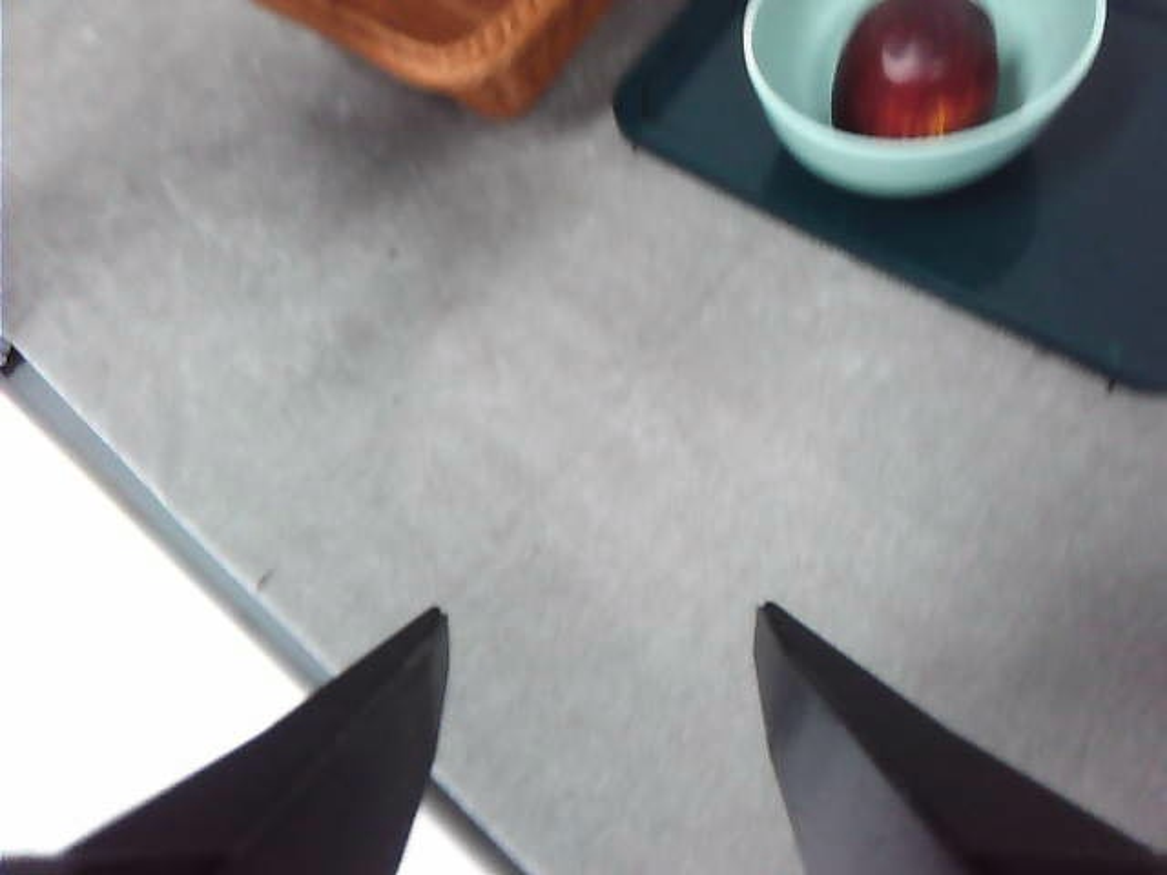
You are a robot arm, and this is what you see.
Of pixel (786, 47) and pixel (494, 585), pixel (494, 585) is lower.
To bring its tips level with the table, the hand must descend 17.4 centimeters.
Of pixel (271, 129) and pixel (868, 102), pixel (271, 129) is lower.
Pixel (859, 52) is 5.1 centimeters above the table.
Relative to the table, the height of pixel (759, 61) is 5.4 centimeters.
